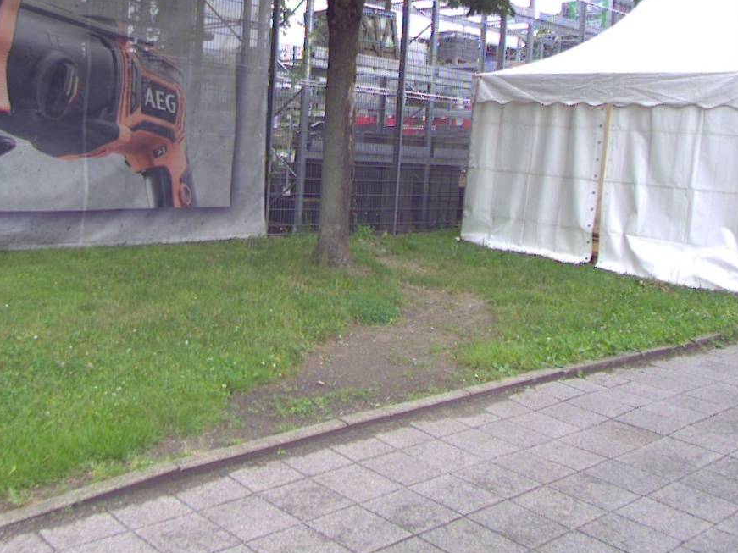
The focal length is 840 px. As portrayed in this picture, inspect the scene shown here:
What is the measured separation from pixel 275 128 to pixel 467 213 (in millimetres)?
3087

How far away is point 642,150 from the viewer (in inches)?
412

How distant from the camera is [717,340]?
24.1ft

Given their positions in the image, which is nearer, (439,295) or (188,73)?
(439,295)

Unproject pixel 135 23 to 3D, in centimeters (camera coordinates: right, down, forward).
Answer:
(-254, -266, 878)

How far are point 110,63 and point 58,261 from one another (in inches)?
92.4

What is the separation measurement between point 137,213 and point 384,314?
12.1ft

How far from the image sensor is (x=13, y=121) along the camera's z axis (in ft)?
25.9

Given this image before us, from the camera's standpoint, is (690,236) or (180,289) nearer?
(180,289)

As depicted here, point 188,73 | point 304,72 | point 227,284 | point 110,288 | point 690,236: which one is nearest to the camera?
point 110,288

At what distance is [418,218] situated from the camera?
14.2 meters

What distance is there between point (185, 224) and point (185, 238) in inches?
5.8

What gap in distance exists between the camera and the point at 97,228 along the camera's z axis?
8.80 meters

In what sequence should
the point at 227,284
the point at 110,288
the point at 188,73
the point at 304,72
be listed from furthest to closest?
the point at 304,72 > the point at 188,73 > the point at 227,284 > the point at 110,288

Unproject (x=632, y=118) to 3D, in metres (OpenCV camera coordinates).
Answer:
(3.07, -1.82, 10.46)

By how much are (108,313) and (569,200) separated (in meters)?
6.98

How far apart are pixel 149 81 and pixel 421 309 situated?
160 inches

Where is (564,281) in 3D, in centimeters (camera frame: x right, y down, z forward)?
(194, 3, 899)

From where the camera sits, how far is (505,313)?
720 cm

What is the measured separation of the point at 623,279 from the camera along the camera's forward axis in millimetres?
9529

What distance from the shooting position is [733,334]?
7.62 m

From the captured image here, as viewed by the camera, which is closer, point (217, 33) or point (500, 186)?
point (217, 33)

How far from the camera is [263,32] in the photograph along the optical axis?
10.1 m
